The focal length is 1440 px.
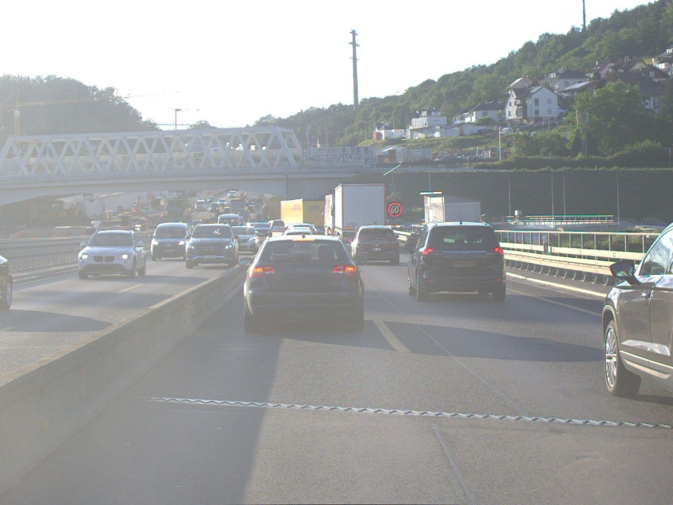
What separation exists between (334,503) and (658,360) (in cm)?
391

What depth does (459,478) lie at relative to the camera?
29.2 feet

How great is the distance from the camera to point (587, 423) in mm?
11067

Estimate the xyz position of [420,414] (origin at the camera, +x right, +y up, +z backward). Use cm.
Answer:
(68, -130, -1167)

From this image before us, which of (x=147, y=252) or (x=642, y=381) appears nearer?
(x=642, y=381)

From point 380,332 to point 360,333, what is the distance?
27 centimetres

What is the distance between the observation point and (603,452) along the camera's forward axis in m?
9.88

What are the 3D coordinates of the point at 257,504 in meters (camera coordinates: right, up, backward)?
(-0.44, -1.39, -8.00)

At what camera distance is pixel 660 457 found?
9.49 m

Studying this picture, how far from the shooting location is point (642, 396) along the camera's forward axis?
1180cm

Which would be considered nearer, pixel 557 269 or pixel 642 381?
pixel 642 381

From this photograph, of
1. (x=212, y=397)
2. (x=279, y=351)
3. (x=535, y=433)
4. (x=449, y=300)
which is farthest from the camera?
(x=449, y=300)

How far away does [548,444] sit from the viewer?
10.0 meters

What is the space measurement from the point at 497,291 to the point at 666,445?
19178mm

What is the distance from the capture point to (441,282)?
28177 millimetres

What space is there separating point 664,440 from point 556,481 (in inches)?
70.5

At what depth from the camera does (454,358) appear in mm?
16558

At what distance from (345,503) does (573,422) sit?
3.57 m

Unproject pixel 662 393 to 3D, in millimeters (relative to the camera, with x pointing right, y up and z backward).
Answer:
(2661, -1145, -11778)

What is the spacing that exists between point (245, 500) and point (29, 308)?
2007cm

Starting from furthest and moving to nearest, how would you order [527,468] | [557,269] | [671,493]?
[557,269] → [527,468] → [671,493]

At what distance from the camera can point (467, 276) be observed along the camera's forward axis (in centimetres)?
2838

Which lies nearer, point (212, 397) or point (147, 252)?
point (212, 397)
